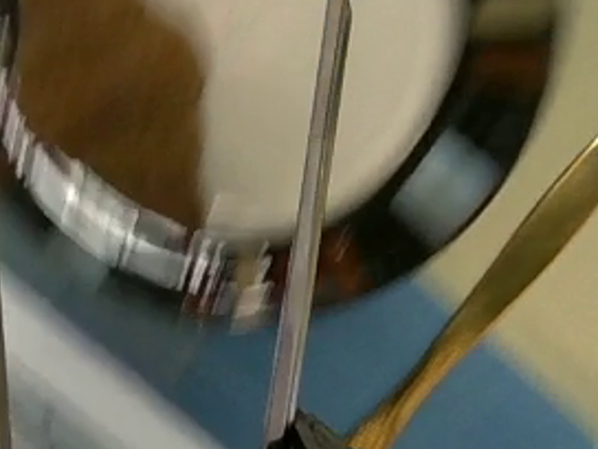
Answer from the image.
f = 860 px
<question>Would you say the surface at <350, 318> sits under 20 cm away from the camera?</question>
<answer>nope</answer>
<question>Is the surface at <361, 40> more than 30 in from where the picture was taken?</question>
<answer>nope</answer>
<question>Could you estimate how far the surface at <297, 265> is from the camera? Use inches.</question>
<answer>Somewhere near 13.2 in.</answer>
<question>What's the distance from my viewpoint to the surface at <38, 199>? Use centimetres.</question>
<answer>About 33.2 cm.</answer>
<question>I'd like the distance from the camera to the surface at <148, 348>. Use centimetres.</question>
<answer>Maybe 36.6 cm.</answer>
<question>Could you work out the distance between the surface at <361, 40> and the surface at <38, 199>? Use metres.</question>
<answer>Looks like 0.135 m.</answer>
